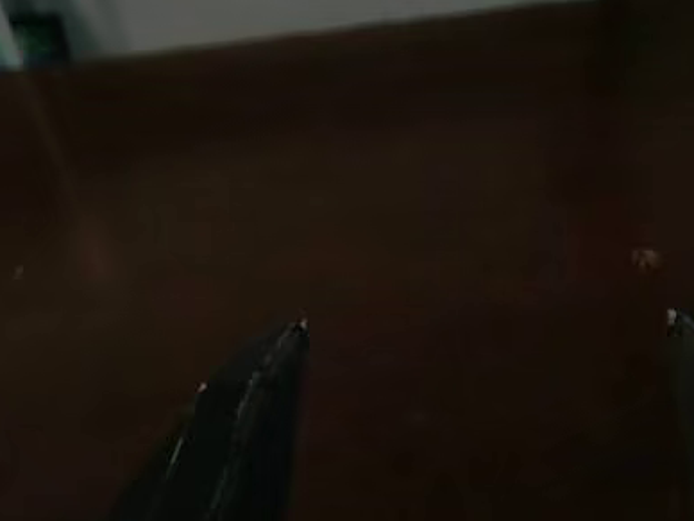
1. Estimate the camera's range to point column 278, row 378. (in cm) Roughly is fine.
10 cm
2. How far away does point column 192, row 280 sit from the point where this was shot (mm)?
377 mm
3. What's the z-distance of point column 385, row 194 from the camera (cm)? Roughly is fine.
42 cm
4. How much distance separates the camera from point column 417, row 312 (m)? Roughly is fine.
0.33 m
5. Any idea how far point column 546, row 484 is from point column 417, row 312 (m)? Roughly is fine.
0.11 m
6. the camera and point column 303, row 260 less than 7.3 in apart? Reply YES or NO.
NO
